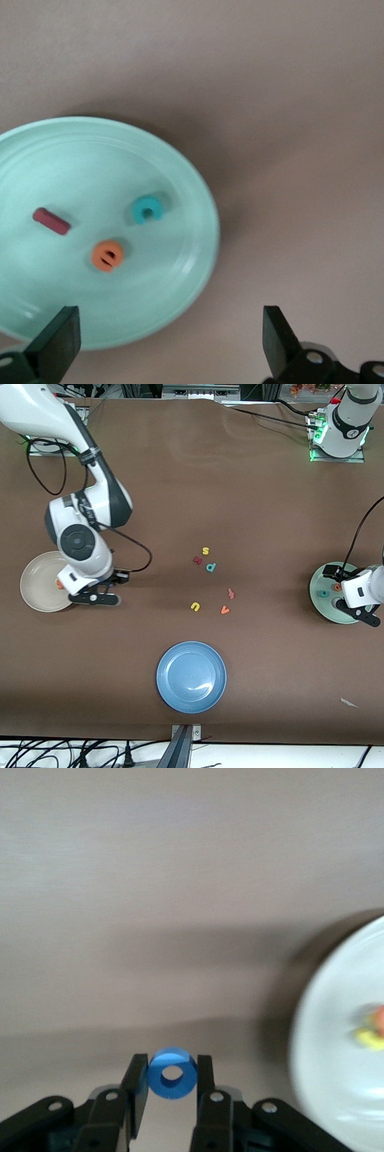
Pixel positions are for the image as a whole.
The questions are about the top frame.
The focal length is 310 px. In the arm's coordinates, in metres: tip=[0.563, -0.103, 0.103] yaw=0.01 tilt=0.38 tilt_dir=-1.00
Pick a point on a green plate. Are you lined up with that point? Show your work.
Green plate: at (30, 168)
Where the gripper would land: (153, 222)
Offset right in the picture ≈ -0.083 m
Offset up in the picture ≈ 0.055 m
Picture right, in the arm's axes = (cos(yaw), sin(yaw)) = (cos(0.01), sin(0.01)) = (1.000, 0.010)
Picture up, in the arm's axes = (-sin(yaw), cos(yaw)) = (-0.010, 1.000)
Move = offset right × picture right + offset up × picture up = -0.083 × (1.000, 0.010) + 0.055 × (-0.010, 1.000) = (-0.084, 0.054) m
New position = tip + move = (0.563, -0.103) + (-0.084, 0.054) = (0.479, -0.049) m
Distance to move = √((-0.084)² + 0.054²) = 0.100 m
Lined up (within 0.02 m)? 0.100 ≥ 0.02, so no
